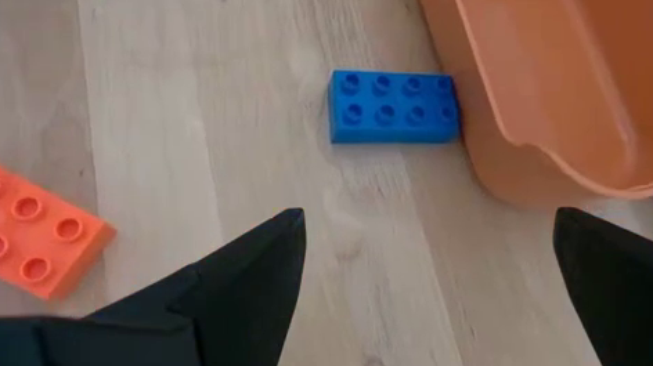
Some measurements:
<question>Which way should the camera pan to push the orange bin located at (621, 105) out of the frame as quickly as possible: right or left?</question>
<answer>left</answer>
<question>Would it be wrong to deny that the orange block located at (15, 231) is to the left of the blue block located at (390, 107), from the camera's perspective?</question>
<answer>yes</answer>
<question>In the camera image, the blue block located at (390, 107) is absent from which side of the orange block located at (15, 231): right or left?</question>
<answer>left</answer>
